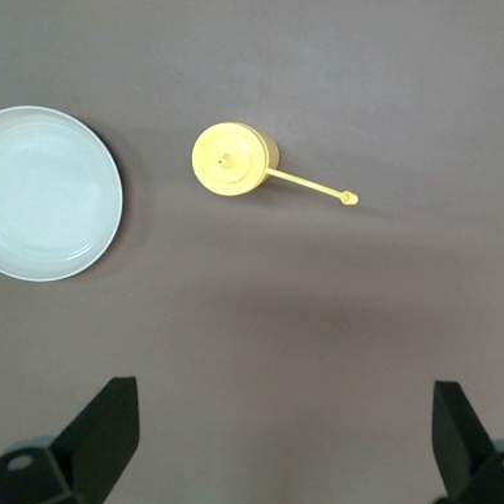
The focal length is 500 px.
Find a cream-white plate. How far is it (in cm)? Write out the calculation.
Pixel: (31, 185)
Opposite edges: (34, 107), (34, 279)
Size in the image = 279 − 107 = 172 px
Real size ≈ 19.7 cm
Depth = focal length × real size ÷ size in the image = 500 × 19.7 ÷ 172 = 57.3 cm
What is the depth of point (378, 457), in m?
0.63
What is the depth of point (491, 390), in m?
0.62
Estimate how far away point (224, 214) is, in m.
0.59
